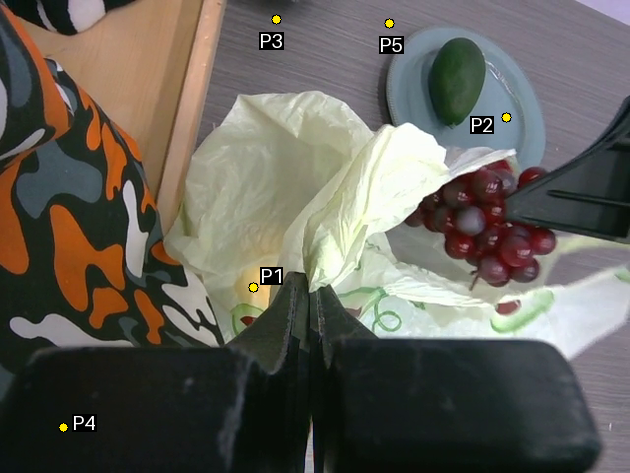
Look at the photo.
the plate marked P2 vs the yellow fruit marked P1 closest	The yellow fruit
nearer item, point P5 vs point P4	Point P4
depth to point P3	41.6 centimeters
